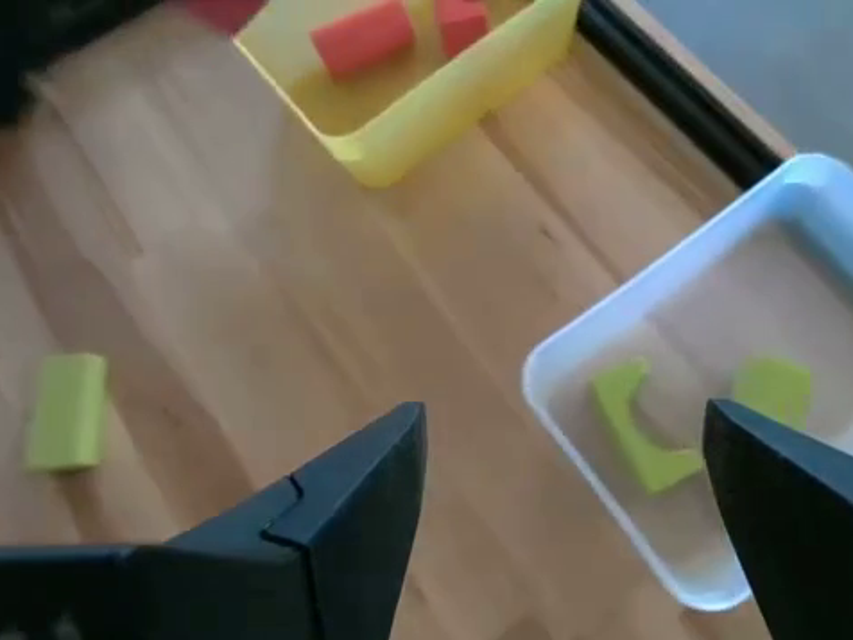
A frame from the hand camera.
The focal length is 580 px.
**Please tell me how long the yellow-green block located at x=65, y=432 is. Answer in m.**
0.062

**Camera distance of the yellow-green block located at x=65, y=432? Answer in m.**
0.305

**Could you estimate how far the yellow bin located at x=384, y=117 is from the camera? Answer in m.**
0.305

